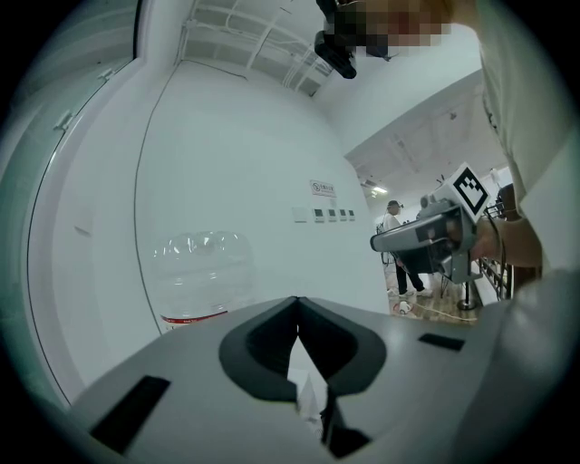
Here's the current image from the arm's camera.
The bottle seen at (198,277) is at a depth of 0.199 meters.
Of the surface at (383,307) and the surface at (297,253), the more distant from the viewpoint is the surface at (383,307).
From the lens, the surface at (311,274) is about 0.756 meters away.
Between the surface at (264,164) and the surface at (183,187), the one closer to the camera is the surface at (183,187).
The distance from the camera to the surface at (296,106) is 1.196 meters.
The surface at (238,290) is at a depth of 0.247 meters.
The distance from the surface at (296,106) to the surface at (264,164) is 1.086 meters.
